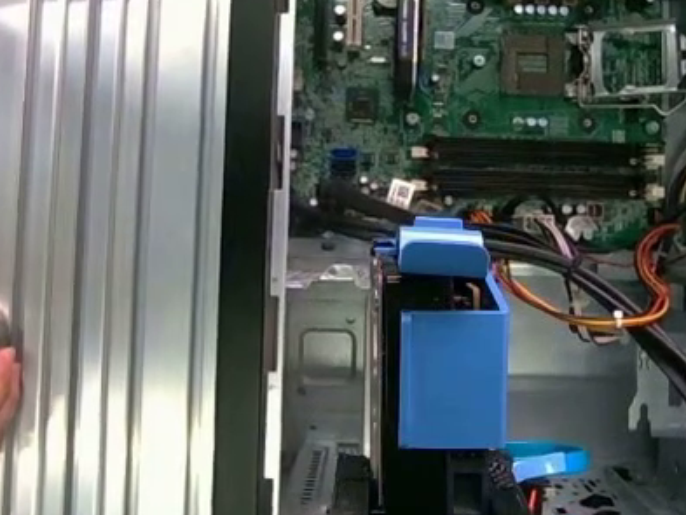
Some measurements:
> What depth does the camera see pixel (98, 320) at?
18.4 in
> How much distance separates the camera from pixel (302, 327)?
18.0 in
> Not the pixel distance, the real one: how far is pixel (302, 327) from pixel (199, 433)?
3.8 in
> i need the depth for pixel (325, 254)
17.6 in
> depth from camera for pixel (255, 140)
11.3 in
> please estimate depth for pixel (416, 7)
14.5 in
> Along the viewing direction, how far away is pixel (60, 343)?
18.5 in
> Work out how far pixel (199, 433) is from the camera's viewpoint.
18.3 in
